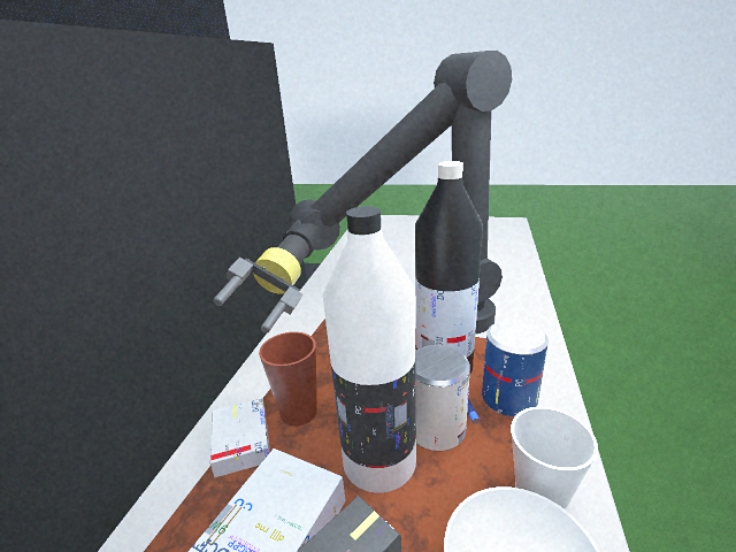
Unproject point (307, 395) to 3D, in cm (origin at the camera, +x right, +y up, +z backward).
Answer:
(-7.8, -15.4, -53.4)

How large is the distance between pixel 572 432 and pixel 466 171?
1.212ft

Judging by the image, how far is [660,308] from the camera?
2253mm

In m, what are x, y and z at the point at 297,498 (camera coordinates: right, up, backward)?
(-0.071, -0.223, -0.415)

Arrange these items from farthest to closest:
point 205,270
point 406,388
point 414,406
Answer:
point 205,270
point 414,406
point 406,388

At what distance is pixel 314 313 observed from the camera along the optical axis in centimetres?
81.4

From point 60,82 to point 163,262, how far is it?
0.334 meters

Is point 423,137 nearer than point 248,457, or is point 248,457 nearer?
point 248,457

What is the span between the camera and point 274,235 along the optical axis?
4.121 ft

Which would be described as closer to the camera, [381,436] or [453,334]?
[381,436]

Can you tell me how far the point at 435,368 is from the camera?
0.475 meters

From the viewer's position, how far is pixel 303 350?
1.846 feet

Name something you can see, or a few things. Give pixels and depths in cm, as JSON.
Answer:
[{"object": "can", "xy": [513, 366], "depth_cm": 50.7}, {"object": "box", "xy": [238, 437], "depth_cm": 50.9}, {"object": "bottle", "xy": [373, 357], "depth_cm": 37.6}, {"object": "cup", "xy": [293, 376], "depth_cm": 50.7}]

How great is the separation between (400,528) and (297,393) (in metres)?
0.192

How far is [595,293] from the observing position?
7.980 ft

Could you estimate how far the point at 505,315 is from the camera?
0.768 meters

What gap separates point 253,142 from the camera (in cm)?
110.9

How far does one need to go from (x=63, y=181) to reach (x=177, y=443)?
564mm
